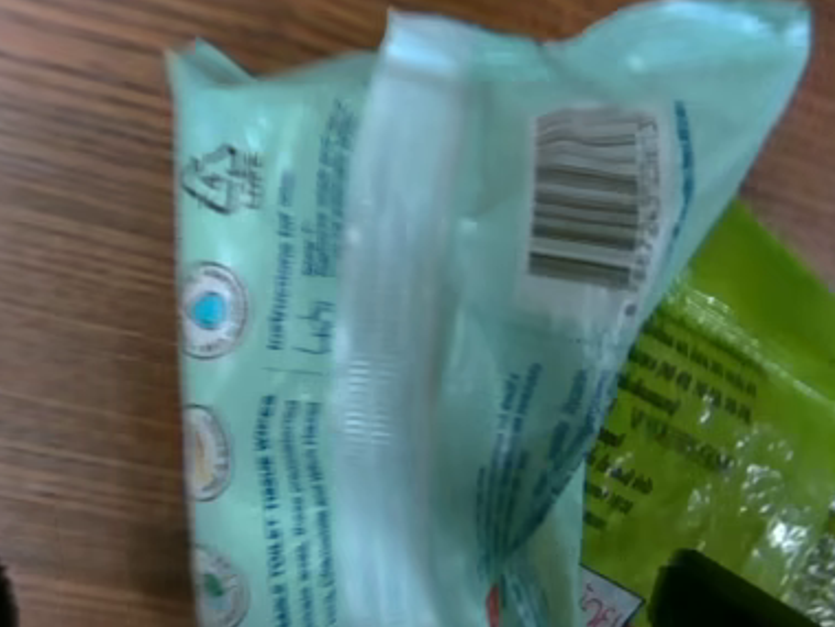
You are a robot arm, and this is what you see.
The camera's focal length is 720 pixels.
The green packet @ <807, 454> sits on which side of the fingers, left or right?

right

